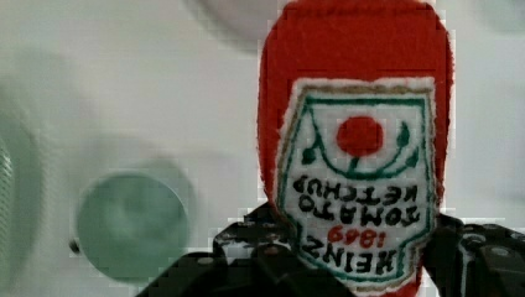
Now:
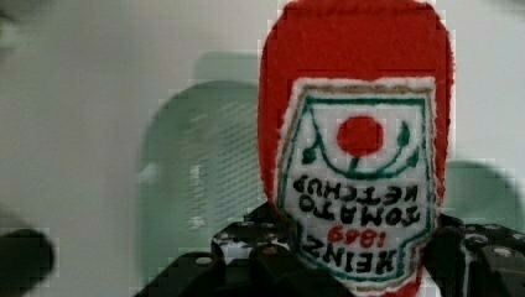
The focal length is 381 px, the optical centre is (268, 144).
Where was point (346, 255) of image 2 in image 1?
moved
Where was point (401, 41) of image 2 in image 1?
moved
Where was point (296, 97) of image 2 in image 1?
moved
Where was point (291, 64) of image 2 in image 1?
moved
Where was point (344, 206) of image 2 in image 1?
moved
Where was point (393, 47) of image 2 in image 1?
moved
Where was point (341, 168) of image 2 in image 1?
moved
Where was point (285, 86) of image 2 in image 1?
moved
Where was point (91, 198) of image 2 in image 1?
hidden
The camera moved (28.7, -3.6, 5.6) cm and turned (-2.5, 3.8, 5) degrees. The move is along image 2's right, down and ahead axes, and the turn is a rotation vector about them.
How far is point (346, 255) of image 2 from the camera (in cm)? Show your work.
In image 1: it moved, so can't triangulate
Depth ≈ 18.0 cm
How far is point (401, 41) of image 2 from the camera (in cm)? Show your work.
In image 1: it moved, so can't triangulate
Depth ≈ 16.7 cm
